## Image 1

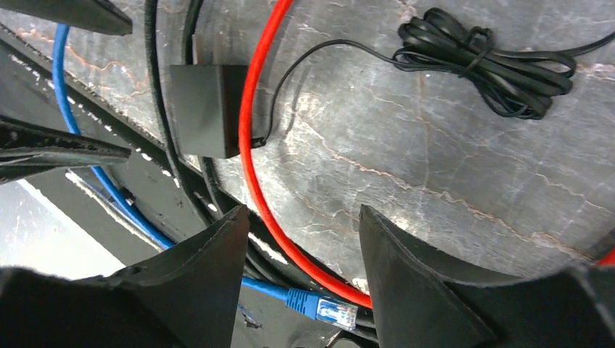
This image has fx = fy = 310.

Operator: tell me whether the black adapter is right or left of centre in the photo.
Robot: Left
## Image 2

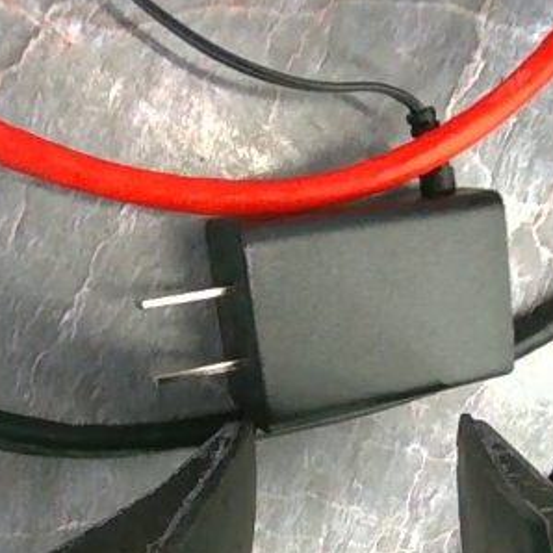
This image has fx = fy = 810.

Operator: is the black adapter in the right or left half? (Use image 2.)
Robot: Right
